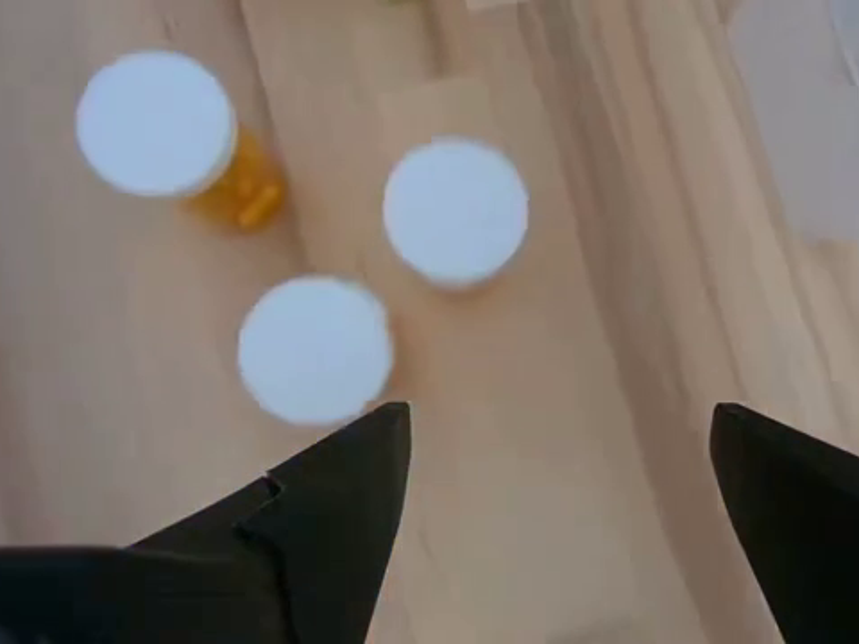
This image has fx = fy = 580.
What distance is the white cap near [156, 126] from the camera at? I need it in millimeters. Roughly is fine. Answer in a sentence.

The depth of the white cap near [156, 126] is 176 mm.

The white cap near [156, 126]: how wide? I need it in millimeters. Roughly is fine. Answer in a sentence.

The real width of the white cap near [156, 126] is roughly 45 mm.

